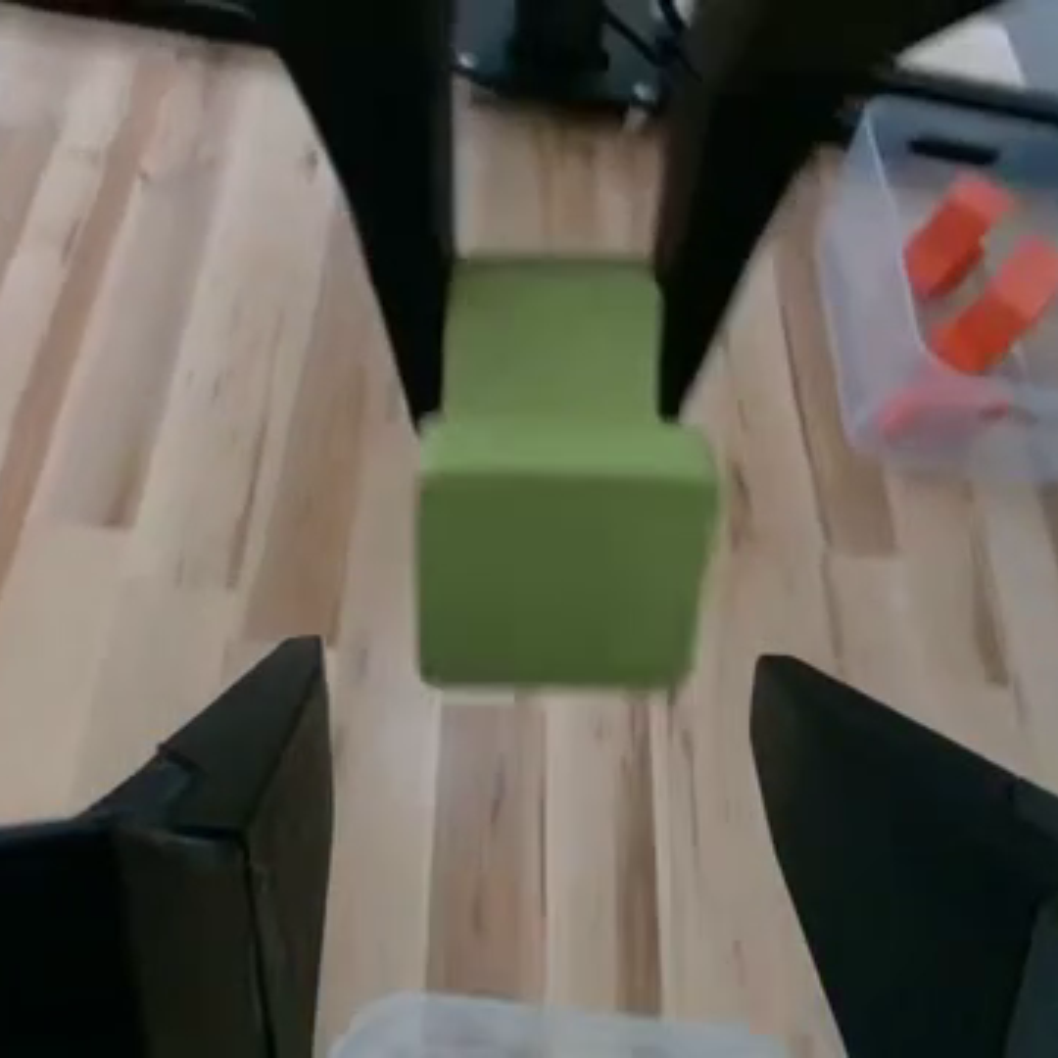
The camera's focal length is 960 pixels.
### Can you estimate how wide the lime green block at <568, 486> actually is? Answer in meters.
~0.028 m.

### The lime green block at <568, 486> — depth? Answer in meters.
~0.090 m.

